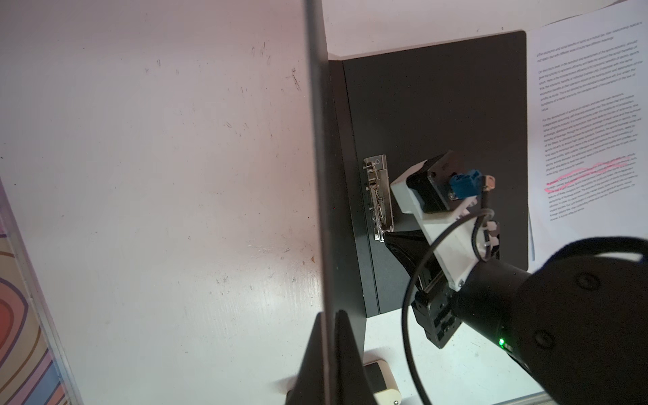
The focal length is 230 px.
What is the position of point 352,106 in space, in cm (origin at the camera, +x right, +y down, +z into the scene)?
(3.1, -10.1, 26.2)

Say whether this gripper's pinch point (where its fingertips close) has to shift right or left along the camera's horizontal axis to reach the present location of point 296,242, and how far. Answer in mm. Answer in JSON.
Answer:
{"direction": "left", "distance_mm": 35}

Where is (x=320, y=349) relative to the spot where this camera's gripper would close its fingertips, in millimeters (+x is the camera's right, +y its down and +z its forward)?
(-1, -6, -22)

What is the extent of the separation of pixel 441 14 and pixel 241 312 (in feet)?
1.35

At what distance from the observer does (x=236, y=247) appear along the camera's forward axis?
271 mm

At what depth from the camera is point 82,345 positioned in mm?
266

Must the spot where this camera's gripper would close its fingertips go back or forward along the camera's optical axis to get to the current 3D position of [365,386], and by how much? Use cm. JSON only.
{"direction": "back", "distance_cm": 3.4}

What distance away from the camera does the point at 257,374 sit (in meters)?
0.31

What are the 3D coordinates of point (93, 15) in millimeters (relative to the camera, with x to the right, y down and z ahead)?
(-220, -163, 215)

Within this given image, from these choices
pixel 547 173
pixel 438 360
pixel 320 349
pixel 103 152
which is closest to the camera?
pixel 320 349

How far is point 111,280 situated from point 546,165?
22.41 inches

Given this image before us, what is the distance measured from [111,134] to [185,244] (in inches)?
5.06

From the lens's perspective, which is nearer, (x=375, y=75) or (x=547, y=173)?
(x=375, y=75)

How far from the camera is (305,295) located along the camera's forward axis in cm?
29.5

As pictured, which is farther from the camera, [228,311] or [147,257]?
[228,311]

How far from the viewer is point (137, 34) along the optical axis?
22.2 cm

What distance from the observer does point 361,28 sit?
9.86 inches

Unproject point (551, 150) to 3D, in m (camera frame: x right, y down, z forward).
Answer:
(0.312, -0.063, 0.312)

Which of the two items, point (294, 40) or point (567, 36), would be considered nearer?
point (294, 40)

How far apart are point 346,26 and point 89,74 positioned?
0.26 m

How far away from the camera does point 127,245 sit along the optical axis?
0.830 ft

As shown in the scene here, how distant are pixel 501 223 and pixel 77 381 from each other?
578 millimetres

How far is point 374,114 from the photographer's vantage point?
0.876 feet

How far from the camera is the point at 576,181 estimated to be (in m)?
0.33

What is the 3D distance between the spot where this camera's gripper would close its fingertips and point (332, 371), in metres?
0.03

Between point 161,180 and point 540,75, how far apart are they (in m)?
0.47

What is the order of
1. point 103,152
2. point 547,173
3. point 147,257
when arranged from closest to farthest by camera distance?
point 103,152
point 147,257
point 547,173
